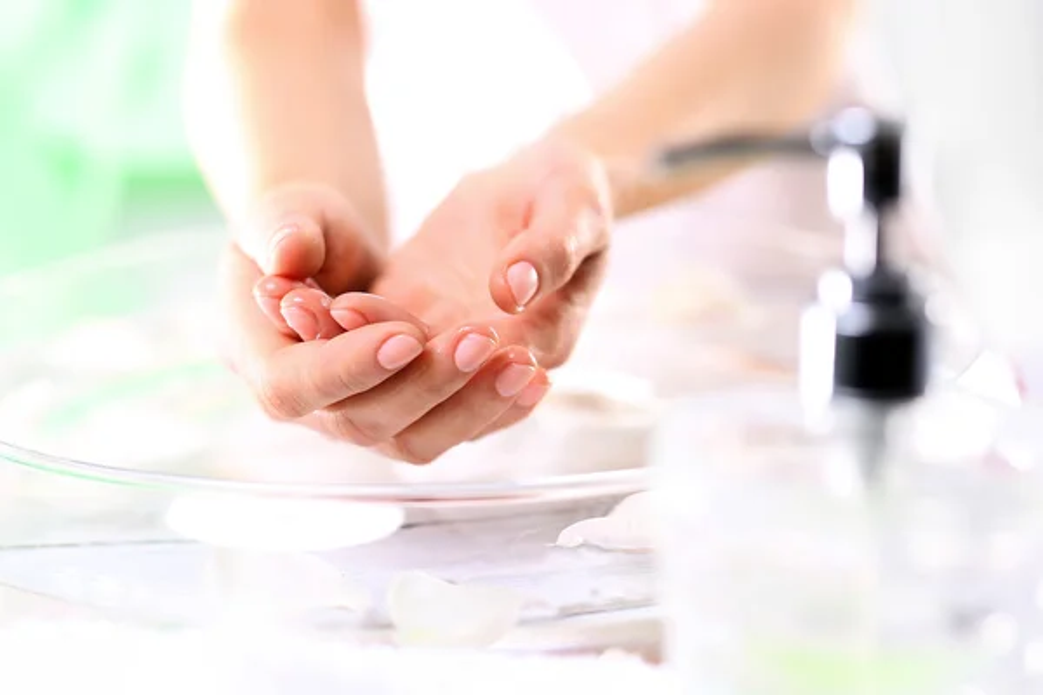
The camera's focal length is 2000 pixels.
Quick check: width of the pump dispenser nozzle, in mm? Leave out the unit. 52
